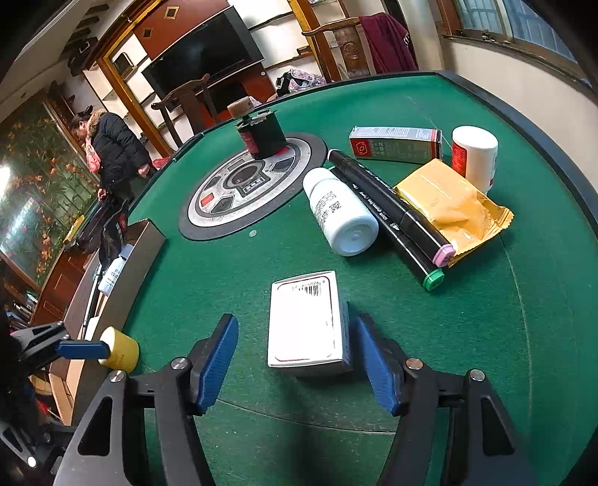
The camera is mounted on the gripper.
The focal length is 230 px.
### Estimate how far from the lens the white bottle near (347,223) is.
13.3 centimeters

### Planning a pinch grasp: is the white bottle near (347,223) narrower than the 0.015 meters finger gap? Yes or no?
no

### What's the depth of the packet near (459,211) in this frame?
11.4 centimeters

